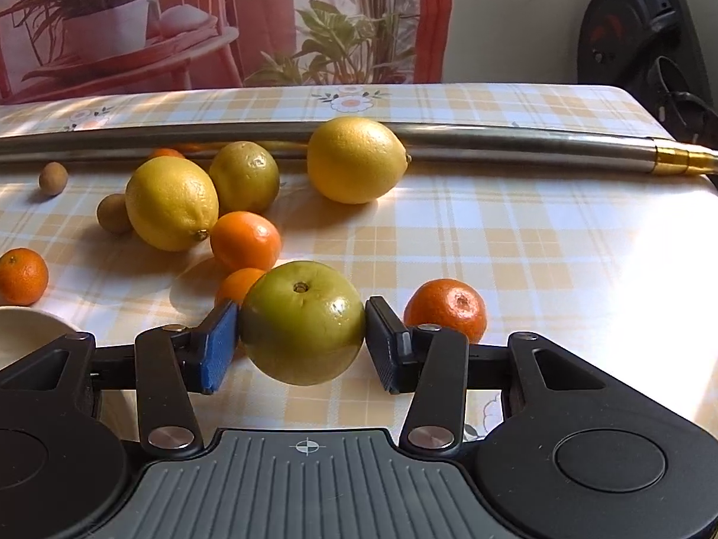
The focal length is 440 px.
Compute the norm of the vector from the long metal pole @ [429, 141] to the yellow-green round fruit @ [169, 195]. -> 17.9 centimetres
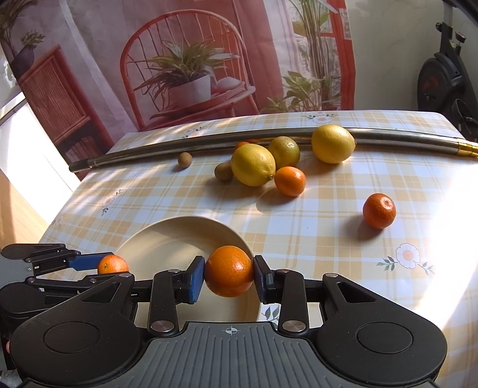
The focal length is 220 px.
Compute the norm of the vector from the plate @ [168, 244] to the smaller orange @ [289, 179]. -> 16.8 centimetres
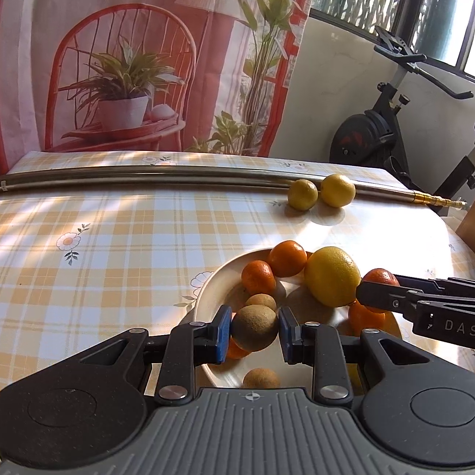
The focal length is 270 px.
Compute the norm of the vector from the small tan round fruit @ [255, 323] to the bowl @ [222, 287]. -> 12.1 centimetres
